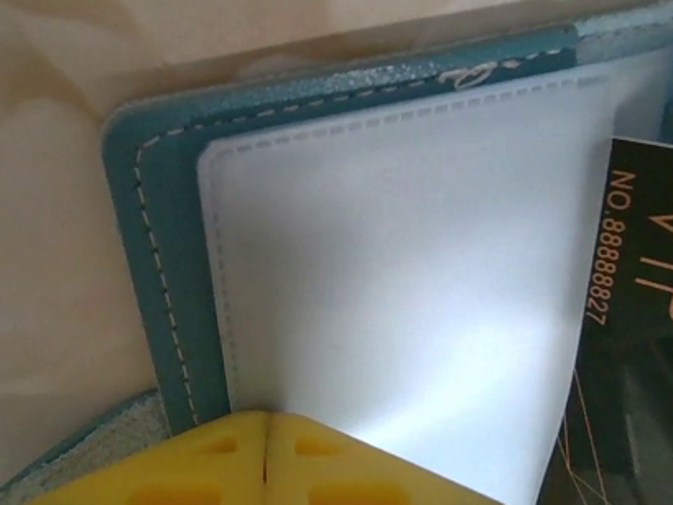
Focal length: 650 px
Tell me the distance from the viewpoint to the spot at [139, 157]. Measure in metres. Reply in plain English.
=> From the lens, the spot at [139, 157] is about 0.068 m away.
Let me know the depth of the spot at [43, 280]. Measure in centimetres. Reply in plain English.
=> Looking through the camera, the spot at [43, 280] is about 7.5 cm away.
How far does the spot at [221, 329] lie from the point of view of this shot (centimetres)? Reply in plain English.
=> Measured from the camera, the spot at [221, 329] is 8.2 cm away.
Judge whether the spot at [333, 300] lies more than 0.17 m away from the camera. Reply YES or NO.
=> NO
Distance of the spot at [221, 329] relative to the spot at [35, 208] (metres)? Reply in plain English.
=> The straight-line distance between the spot at [35, 208] and the spot at [221, 329] is 0.027 m.
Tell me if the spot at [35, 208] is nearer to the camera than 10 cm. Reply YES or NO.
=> YES
